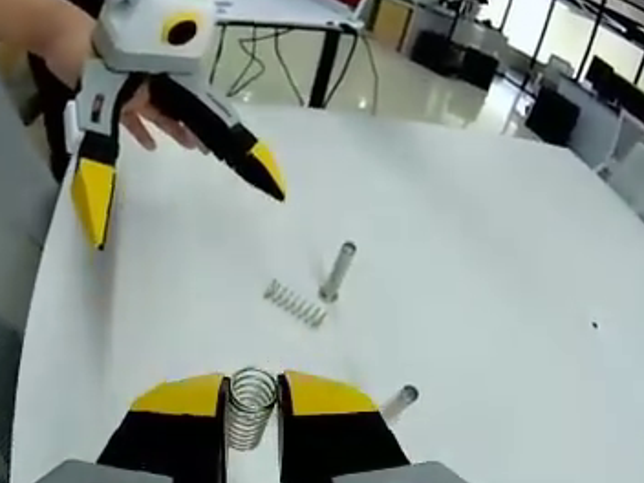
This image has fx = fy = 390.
(1) Estimate the distance from the camera to the surface at (x=547, y=317). A rough figure will do. Spell it out.
Solution: forty centimetres
(2) How far is the surface at (x=493, y=75) to the surface at (x=547, y=317)? A rough figure will do. Spell it out.
Solution: five hundred thirteen centimetres
(3) Which object lies further away from the lens, the surface at (x=496, y=123) or the surface at (x=480, y=191)?
Solution: the surface at (x=496, y=123)
(4) what is distance of the surface at (x=493, y=75) to the camera
A rough figure will do. Spell it out.
Solution: four hundred fifty-one centimetres
(5) I need to know which is nearer the camera, the surface at (x=533, y=432) or the surface at (x=491, y=127).
Solution: the surface at (x=533, y=432)
(6) Is the surface at (x=482, y=264) less than 60 centimetres out from the lens? (Y/N)
Solution: Y
(7) The surface at (x=482, y=264) is how far from the surface at (x=533, y=432)? A rough figure will do. Spell it out.
Solution: twenty-one centimetres
(8) Q: distance between the surface at (x=491, y=127) and the surface at (x=496, y=123)? A rough figure will do. Spell it out.
Solution: twenty-five centimetres
